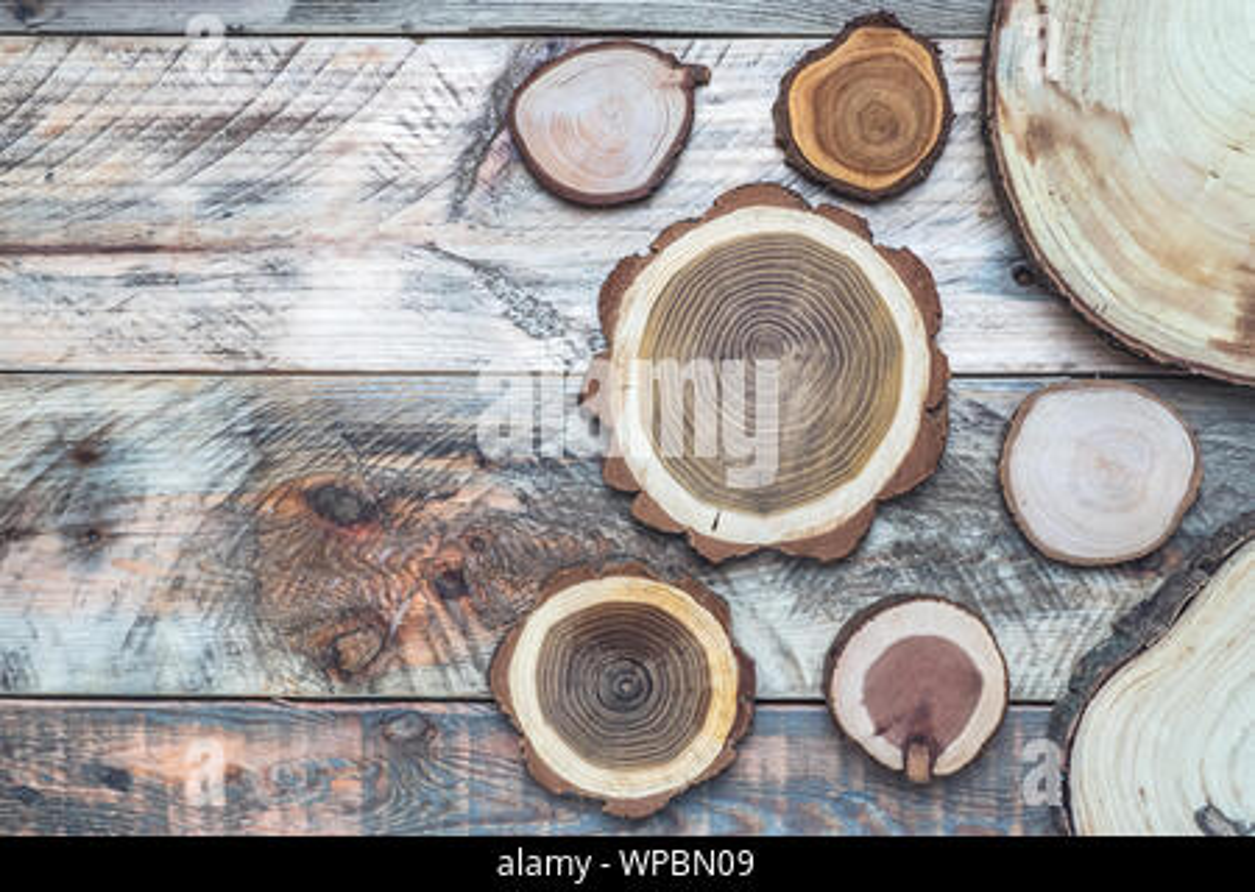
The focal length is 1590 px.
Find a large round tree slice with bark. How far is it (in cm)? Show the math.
Position in the image: (771, 377)
Edges: (743, 553), (796, 196)
Size in pixels = √((796 - 743)² + (553 - 196)²) = 361 px
Physical size ≈ 11.8 cm
Depth = focal length · physical size / size in pixels = 1590 · 11.8 / 361 = 52.0 cm
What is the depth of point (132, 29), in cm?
53.6
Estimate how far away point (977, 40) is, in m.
0.533
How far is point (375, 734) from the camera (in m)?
0.539
